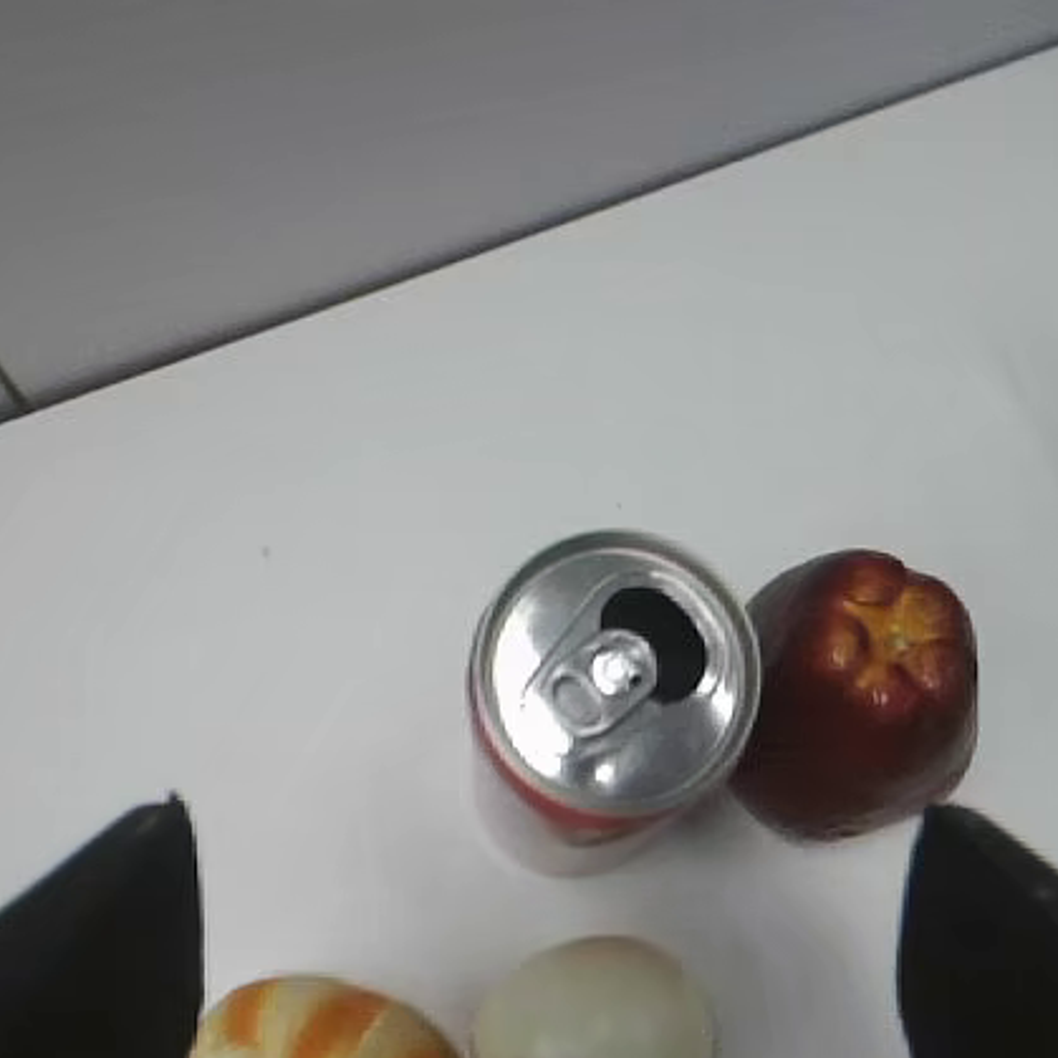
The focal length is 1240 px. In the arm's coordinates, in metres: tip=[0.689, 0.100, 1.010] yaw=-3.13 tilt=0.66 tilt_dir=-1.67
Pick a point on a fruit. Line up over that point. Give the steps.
Fruit: pixel (864, 725)
Spot straight below the gripper: (462, 938)
Offset right in the image ~ 0.089 m
Offset up in the image ~ 0.048 m
Image right, in the arm's axes = (cos(yaw), sin(yaw)) = (cos(-3.13), sin(-3.13)) = (-1.000, -0.012)
Image up, in the arm's axes = (-sin(yaw), cos(yaw)) = (0.012, -1.000)
Move = offset right * image right + offset up * image up = 0.089 * (-1.000, -0.012) + 0.048 * (0.012, -1.000) = (-0.088, -0.049) m
Goal = tip + move = (0.689, 0.100) + (-0.088, -0.049) = (0.601, 0.051) m
Length of the move = sqrt((-0.088)**2 + (-0.049)**2) = 0.101 m
Lined up before the move (within 0.02 m)? 0.101 >= 0.02, so no
